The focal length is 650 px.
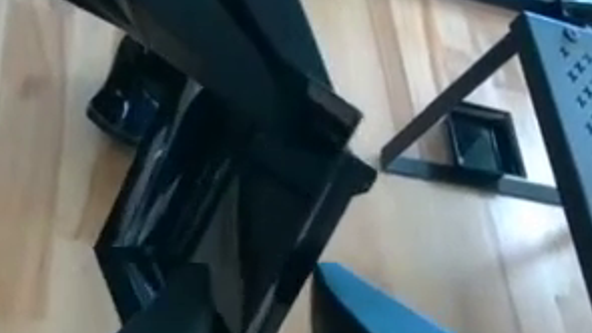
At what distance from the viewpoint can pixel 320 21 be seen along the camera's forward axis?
1.749ft

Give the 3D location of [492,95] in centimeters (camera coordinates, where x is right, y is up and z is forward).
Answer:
(16.3, 6.0, 57.7)

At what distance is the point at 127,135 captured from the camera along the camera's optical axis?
364 mm

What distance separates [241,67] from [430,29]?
0.505m

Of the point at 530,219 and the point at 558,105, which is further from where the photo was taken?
the point at 530,219

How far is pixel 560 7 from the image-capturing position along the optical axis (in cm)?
65.1

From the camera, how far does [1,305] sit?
0.319m

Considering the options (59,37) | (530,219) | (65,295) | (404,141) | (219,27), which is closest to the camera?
(219,27)

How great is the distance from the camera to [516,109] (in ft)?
1.904

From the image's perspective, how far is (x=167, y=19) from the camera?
0.107 metres

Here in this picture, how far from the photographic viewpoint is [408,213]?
470mm

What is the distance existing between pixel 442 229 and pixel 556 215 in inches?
4.55

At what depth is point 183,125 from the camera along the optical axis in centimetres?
13.6

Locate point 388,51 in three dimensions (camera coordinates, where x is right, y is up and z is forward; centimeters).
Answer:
(7.3, 9.4, 55.0)

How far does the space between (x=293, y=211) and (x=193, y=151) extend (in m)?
0.033

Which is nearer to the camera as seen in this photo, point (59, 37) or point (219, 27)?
point (219, 27)

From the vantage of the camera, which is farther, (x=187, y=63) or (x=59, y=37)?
(x=59, y=37)

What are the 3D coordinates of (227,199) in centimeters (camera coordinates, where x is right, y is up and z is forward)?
(-1.4, -0.6, 12.7)

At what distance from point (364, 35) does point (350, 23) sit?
0.050 ft

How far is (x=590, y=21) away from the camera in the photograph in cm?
65.3

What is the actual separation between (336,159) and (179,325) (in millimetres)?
42

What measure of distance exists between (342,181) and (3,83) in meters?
0.336

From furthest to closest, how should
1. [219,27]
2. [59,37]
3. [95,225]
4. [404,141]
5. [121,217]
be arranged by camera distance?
[404,141] → [59,37] → [95,225] → [121,217] → [219,27]
